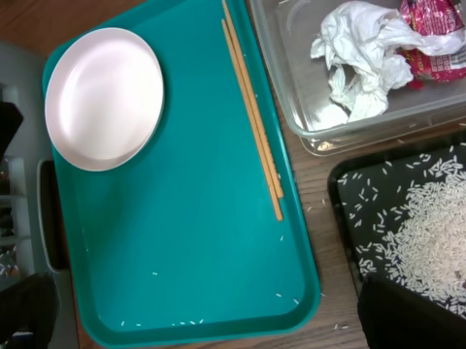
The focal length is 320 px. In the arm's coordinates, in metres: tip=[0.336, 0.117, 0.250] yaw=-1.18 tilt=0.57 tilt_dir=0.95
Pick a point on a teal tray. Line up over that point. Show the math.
Teal tray: pixel (169, 214)
Spot straight below the gripper: (286, 216)
Offset right in the picture ≈ -0.138 m
Offset up in the picture ≈ -0.002 m
Picture right, in the arm's axes = (cos(yaw), sin(yaw)) = (cos(-1.18), sin(-1.18)) = (0.381, -0.925)
Picture up, in the arm's axes = (-sin(yaw), cos(yaw)) = (0.925, 0.381)
Move = offset right × picture right + offset up × picture up = -0.138 × (0.381, -0.925) + (-0.002) × (0.925, 0.381) = (-0.054, 0.127) m
Target = tip + move = (0.336, 0.117) + (-0.054, 0.127) = (0.282, 0.244) m
Length of the move = √((-0.054)² + 0.127²) = 0.138 m
Lined up already (within 0.02 m)? 0.138 ≥ 0.02, so no
